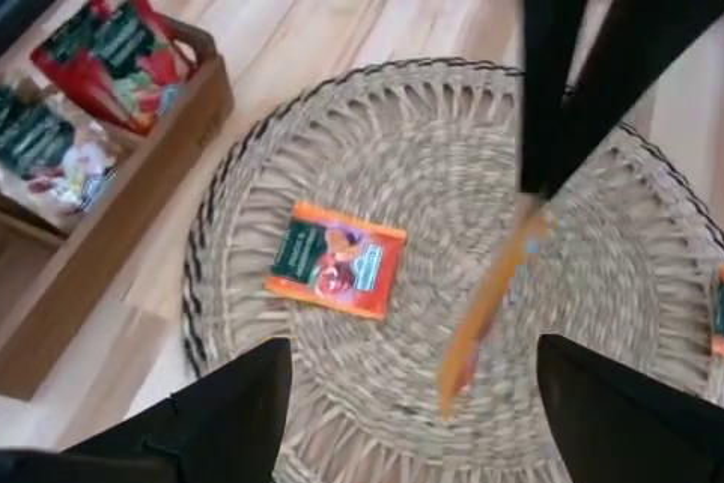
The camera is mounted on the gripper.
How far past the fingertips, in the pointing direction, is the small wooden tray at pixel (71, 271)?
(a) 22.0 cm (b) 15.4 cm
b
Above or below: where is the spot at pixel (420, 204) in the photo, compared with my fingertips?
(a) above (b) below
a
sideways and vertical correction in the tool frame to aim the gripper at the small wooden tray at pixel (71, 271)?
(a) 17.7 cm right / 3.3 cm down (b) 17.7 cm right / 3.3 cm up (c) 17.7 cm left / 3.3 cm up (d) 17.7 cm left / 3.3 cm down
d
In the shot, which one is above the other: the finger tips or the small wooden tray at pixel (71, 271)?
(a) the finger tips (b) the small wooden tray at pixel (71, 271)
b
